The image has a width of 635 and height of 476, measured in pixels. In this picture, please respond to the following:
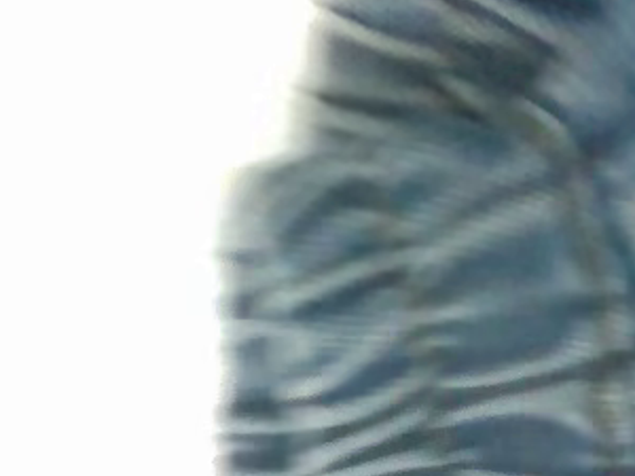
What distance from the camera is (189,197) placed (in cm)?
22.9

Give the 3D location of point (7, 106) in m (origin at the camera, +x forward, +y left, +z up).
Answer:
(0.234, 0.055, 0.023)

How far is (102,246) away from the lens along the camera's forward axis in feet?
0.779

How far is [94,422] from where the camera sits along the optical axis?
0.827 ft

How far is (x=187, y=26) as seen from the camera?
0.715 feet

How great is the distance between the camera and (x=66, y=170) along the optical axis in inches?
9.22

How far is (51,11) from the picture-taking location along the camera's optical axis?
22.5 cm

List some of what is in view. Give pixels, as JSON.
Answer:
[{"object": "waistband", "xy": [432, 388]}]

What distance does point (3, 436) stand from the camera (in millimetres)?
259

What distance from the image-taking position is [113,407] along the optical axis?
0.823 ft
